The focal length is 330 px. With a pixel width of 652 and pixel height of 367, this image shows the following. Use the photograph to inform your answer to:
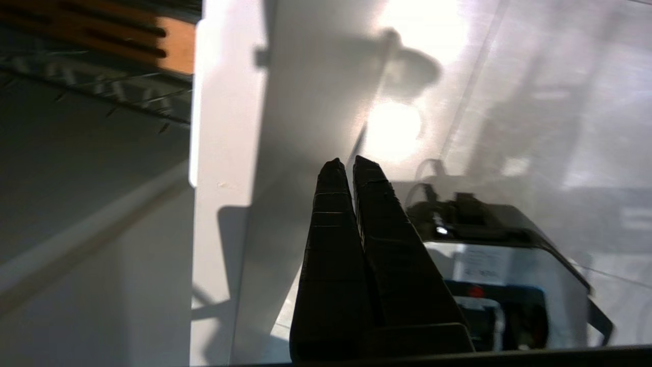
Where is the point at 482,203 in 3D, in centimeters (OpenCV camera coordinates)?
(41.9, 4.4, 85.4)

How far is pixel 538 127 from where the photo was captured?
2.502 ft

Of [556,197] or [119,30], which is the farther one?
[556,197]

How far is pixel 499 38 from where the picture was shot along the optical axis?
71.3cm

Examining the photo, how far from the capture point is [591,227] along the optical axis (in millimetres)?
826

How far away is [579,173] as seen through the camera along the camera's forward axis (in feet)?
2.578

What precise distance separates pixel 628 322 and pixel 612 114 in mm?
598

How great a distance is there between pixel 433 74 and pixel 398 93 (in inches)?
3.51

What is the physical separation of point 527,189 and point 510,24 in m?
0.391

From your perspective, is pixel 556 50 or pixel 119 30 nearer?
pixel 119 30

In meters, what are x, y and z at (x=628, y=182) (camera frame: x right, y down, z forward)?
(0.726, -0.009, 0.769)

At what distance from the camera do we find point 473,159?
0.824 meters

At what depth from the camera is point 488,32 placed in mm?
713

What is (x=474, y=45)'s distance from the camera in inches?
28.65

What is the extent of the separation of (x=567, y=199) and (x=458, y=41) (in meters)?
0.476

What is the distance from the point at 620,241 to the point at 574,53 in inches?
19.47

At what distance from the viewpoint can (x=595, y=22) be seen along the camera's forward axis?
664 mm

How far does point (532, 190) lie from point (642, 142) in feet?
0.782

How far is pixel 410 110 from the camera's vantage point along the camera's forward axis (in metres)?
0.812

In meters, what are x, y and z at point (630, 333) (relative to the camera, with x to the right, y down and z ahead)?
(0.862, 0.409, 0.908)
